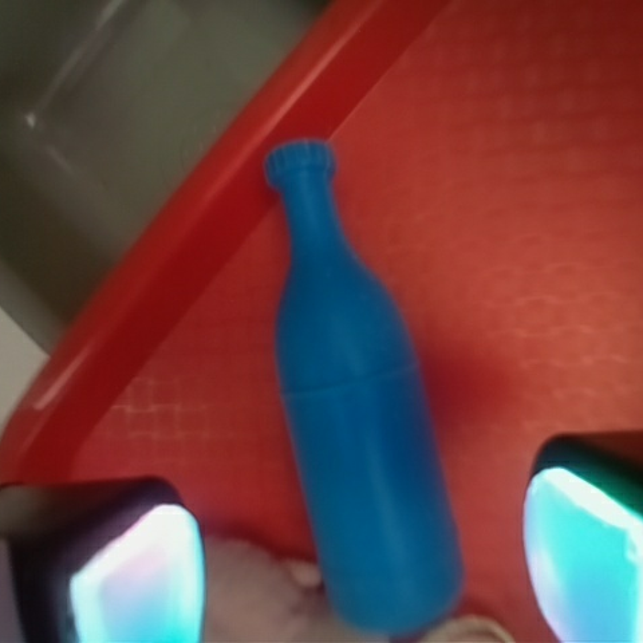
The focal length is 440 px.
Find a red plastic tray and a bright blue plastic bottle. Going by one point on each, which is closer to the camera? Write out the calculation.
Red plastic tray: pixel (603, 201), depth ≈ 12.6 cm
Bright blue plastic bottle: pixel (354, 441), depth ≈ 10.3 cm
Comparison: 10.3 < 12.6
Answer: bright blue plastic bottle
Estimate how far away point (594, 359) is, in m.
0.126
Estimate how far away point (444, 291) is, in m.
0.130
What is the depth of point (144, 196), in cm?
14.6
